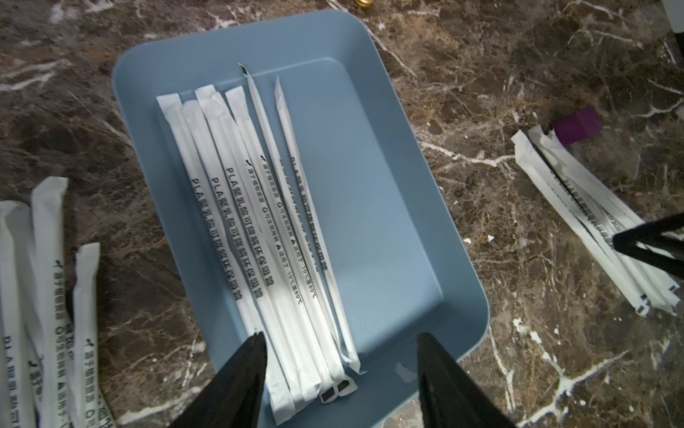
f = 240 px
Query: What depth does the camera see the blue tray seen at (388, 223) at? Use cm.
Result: Roughly 21.8 centimeters.
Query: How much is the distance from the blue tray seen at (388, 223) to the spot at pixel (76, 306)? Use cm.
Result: Looks like 22.4 centimeters.
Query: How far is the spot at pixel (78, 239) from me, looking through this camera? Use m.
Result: About 0.163 meters.
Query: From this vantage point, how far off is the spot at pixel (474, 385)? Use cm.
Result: Looks like 6.7 centimeters.
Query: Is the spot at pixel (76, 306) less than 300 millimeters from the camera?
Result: Yes
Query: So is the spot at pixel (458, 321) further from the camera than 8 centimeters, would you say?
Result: Yes
